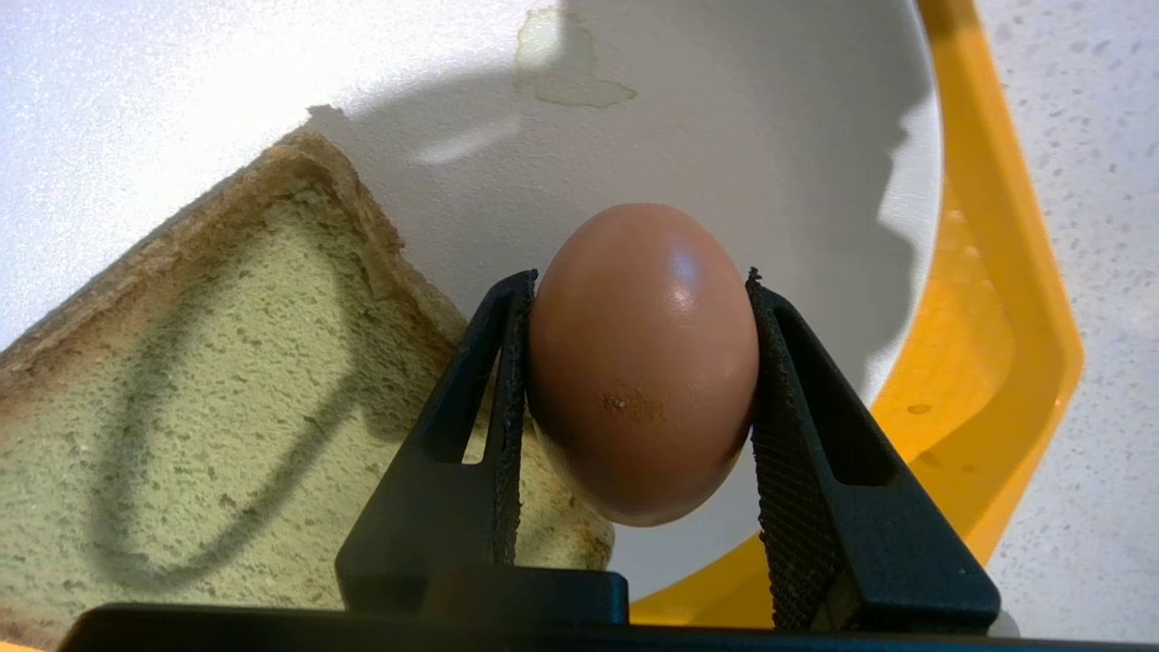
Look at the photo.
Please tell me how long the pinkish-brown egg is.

5.7 cm

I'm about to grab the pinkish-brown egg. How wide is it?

3.9 cm

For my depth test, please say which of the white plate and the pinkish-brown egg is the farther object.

the white plate

